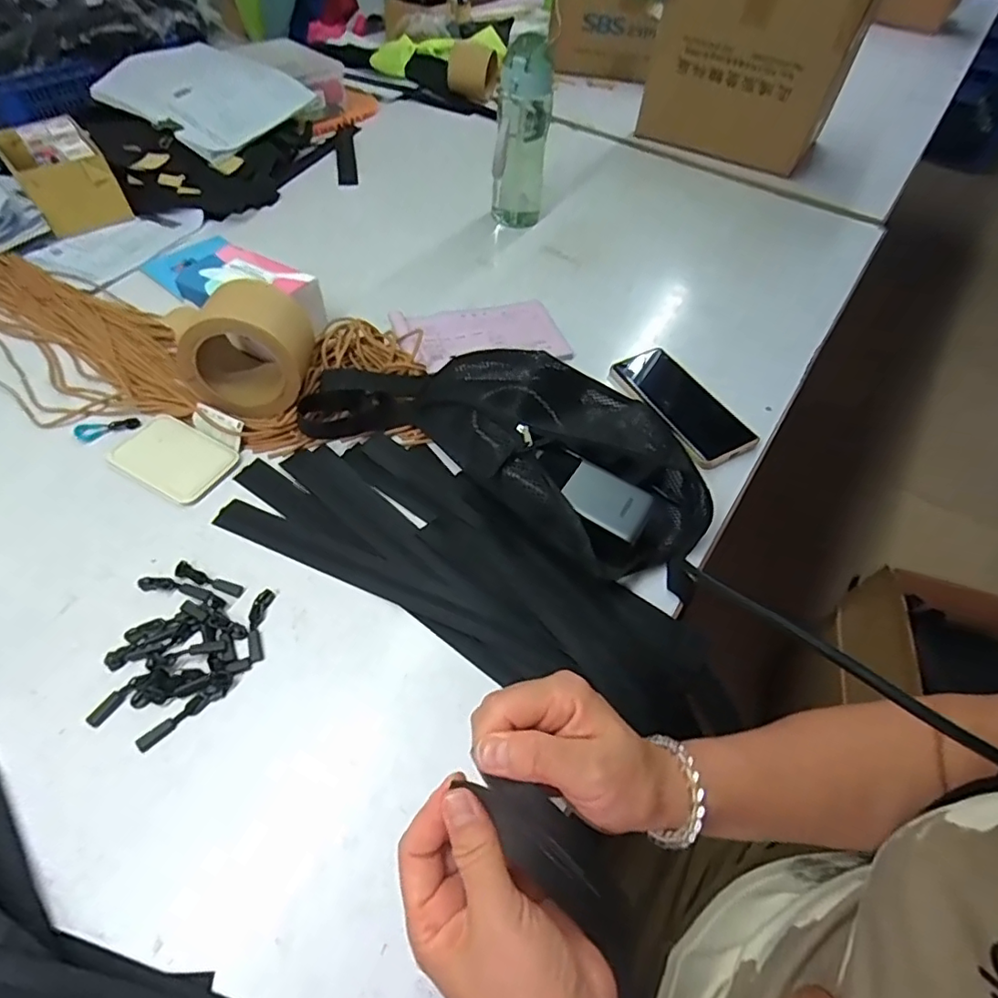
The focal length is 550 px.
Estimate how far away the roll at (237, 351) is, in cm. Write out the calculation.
Opposite edges: (246, 279), (246, 423)
Actual size ≈ 13.7 cm
Size in the image = 423 - 279 = 144 px
Distance = focal length · actual size / size in the image = 550 · 13.7 / 144 = 52.3 cm
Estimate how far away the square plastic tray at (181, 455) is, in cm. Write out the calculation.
Opposite edges: (108, 458), (238, 456)
Actual size ≈ 12.1 cm
Size in the image = √((238 - 108)² + (458 - 456)²) = 130 px
Distance = focal length · actual size / size in the image = 550 · 12.1 / 130 = 51.2 cm
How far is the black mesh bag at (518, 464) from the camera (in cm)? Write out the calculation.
Opposite edges: (336, 369), (697, 545)
Actual size ≈ 38.2 cm
Size in the image = √((697 - 336)² + (545 - 369)²) = 402 px
Distance = focal length · actual size / size in the image = 550 · 38.2 / 402 = 52.3 cm
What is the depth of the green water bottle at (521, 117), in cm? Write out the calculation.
Opposite edges: (531, 31), (514, 228)
Actual size ≈ 27.3 cm
Size in the image = √((531 - 514)² + (228 - 31)²) = 198 px
Distance = focal length · actual size / size in the image = 550 · 27.3 / 198 = 75.8 cm
